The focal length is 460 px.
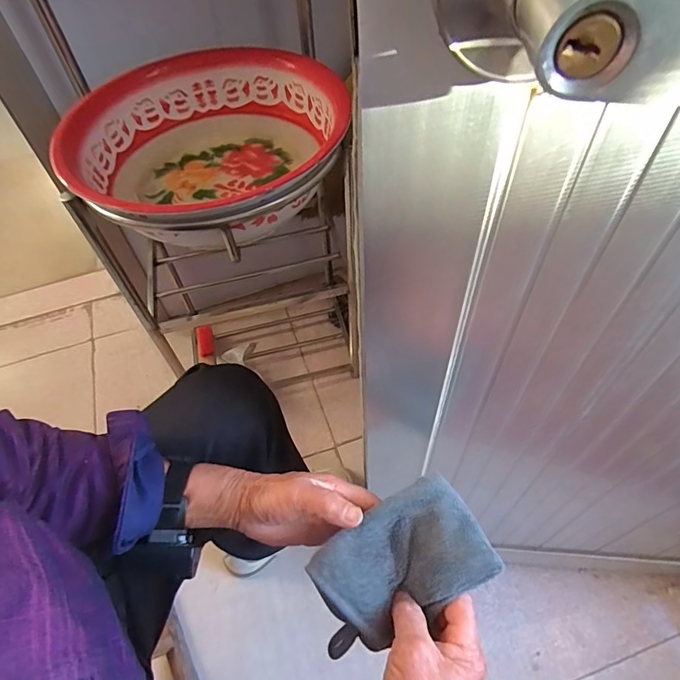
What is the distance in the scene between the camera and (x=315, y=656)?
763 mm

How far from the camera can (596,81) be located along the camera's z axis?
0.113 m

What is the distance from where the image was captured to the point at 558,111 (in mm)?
188

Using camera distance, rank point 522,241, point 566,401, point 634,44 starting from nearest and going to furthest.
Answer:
point 634,44, point 522,241, point 566,401

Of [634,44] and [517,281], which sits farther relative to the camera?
[517,281]

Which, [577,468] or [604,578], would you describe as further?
[604,578]

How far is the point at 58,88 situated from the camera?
0.732m

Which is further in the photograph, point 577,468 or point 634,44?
point 577,468

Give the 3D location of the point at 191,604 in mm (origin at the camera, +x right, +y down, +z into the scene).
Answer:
(-267, 475, 807)

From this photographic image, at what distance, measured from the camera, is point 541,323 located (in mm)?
294

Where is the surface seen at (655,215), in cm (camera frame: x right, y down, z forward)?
(15.2, -6.0, 22.5)

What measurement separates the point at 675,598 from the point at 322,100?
3.276 feet

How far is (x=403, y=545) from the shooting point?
1.304 ft

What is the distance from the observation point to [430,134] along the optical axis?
7.46 inches

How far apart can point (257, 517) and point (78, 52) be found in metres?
0.911

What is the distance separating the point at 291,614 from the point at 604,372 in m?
0.713

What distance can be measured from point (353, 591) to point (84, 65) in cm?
102.8

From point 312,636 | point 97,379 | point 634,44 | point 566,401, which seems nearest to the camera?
point 634,44

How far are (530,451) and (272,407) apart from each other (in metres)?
0.282

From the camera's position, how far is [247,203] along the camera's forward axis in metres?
0.511

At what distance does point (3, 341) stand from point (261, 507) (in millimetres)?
1153

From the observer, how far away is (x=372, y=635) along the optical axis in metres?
0.371

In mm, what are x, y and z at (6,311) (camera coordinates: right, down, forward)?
(-929, -79, 1245)
